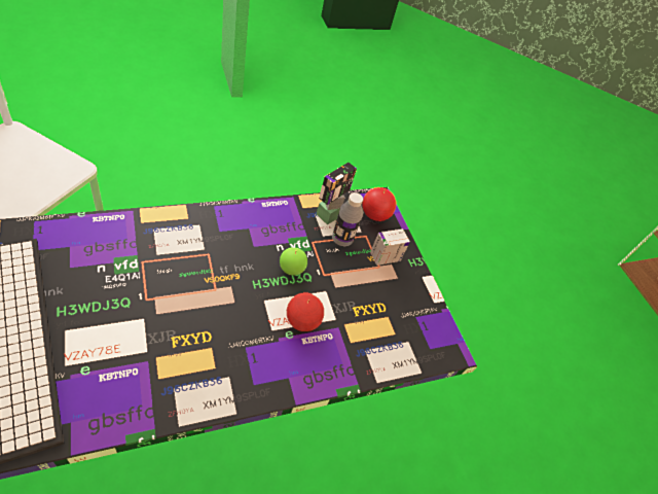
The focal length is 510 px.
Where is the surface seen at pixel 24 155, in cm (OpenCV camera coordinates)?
(-106.6, -31.8, 178.7)

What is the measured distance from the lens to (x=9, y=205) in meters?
1.646

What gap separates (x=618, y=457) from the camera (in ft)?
6.604

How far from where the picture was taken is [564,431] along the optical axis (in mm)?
2038

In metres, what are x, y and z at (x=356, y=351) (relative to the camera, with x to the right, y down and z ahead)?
(0.055, 0.212, 1.036)

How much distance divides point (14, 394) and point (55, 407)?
6.8cm

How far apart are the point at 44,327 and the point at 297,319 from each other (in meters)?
0.460

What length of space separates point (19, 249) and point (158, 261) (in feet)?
0.870

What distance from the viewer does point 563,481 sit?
1.909m

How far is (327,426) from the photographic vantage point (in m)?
1.865

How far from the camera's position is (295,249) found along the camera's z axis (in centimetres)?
110.1

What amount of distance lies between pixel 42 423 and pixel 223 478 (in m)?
0.996

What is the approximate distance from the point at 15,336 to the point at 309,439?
3.827ft

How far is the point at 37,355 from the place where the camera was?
89.1 cm

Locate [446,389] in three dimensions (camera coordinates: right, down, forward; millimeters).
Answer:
(472, 572, 2053)

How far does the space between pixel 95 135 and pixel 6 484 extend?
1637 millimetres

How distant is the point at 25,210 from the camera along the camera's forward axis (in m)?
1.645

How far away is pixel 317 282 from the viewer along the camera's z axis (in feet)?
3.691
